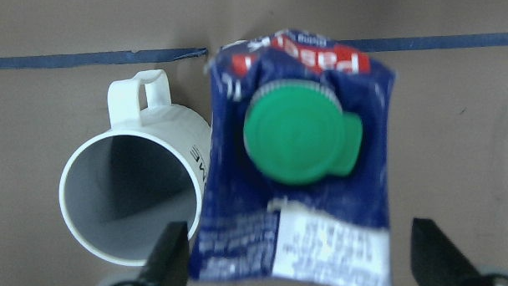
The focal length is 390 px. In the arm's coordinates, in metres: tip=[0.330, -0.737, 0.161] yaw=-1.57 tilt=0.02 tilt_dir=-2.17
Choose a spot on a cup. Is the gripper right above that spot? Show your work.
Cup: at (134, 179)
Going straight down, the gripper lands at: (298, 233)
Error right in the picture: about -0.115 m
Error up in the picture: about -0.021 m, ignoring height (the point only appears above the landing spot because of the viewpoint)
Picture right, in the arm's axes = (cos(yaw), sin(yaw)) = (cos(-1.57), sin(-1.57)) = (0.001, -1.000)
Picture up, in the arm's axes = (-sin(yaw), cos(yaw)) = (1.000, 0.001)
Move = error right * picture right + error up * picture up = -0.115 * (0.001, -1.000) + (-0.021) * (1.000, 0.001) = (-0.021, 0.115) m
Target = tip + move = (0.330, -0.737) + (-0.021, 0.115) = (0.309, -0.622) m
Distance to move = sqrt((-0.021)^2 + 0.115^2) = 0.117 m
Lined up (within 0.02 m)? 0.117 >= 0.02, so no
